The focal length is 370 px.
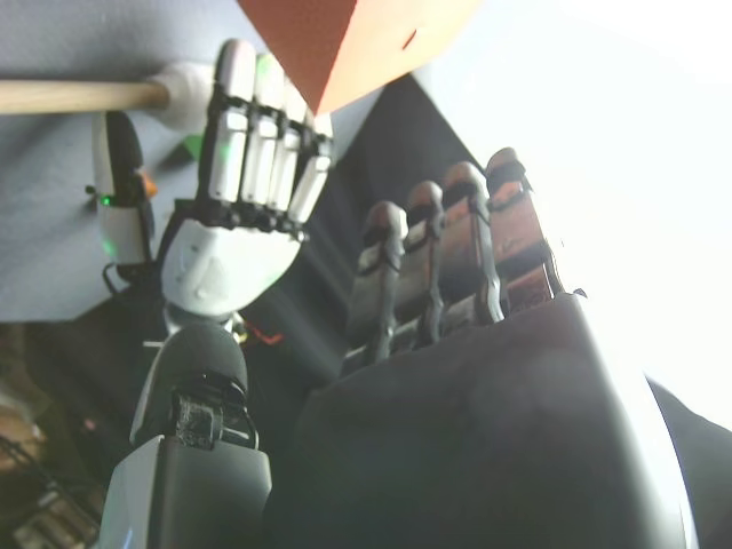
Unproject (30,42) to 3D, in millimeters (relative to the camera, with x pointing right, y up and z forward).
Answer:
(-177, 123, 177)

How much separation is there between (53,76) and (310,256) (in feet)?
2.16

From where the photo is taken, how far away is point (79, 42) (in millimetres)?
196

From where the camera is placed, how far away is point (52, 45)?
0.19m

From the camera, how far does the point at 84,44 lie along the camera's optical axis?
0.649 ft

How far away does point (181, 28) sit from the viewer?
0.763 ft

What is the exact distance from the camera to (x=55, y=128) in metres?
0.24

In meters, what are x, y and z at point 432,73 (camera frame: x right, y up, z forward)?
(0.068, 0.357, 0.615)

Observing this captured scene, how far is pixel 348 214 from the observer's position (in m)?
0.88

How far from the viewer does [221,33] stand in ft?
0.86

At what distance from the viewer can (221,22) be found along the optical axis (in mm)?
251

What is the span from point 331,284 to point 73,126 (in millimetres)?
629

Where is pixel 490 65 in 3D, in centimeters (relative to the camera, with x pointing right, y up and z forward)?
(14.8, 34.2, 56.6)

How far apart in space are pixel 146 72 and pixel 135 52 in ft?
0.07

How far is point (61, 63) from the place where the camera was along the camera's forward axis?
19.9 cm
